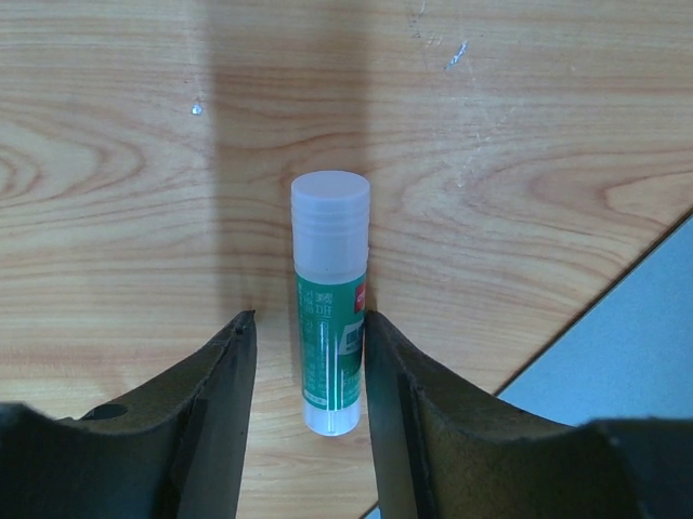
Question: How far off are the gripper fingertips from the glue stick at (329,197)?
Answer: around 51 millimetres

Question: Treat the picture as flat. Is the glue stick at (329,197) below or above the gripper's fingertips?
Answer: above

